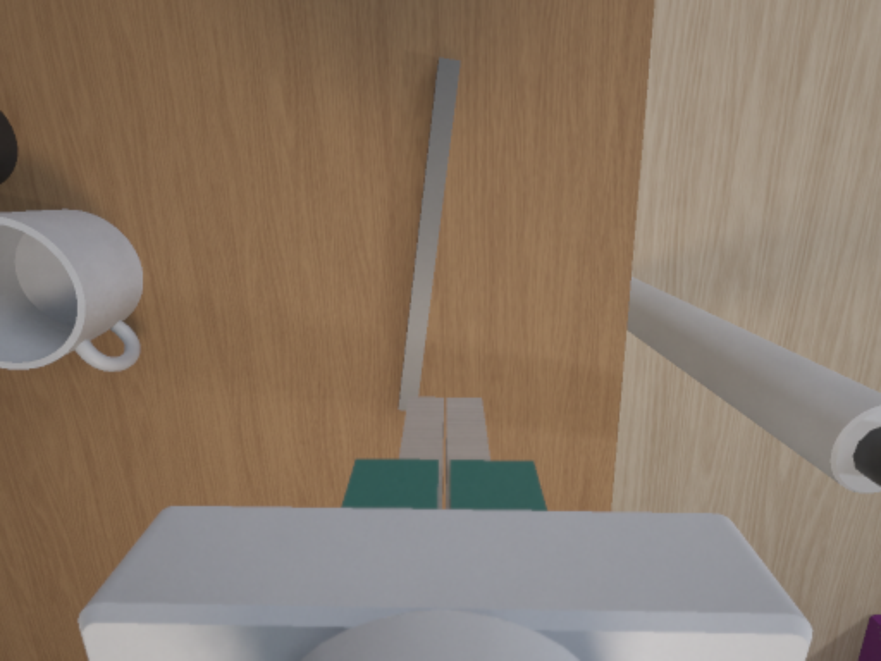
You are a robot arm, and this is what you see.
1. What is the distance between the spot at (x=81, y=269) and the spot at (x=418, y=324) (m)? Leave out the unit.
0.23
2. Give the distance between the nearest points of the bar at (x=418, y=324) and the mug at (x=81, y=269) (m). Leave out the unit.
0.20
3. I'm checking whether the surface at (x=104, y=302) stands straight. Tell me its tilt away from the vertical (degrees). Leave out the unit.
1
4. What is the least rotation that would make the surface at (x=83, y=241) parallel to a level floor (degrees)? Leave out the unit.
88
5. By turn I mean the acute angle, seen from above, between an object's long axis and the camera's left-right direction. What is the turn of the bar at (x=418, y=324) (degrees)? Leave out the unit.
83
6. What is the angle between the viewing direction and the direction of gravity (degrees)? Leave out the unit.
17
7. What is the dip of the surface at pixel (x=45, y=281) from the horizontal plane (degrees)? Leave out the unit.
0
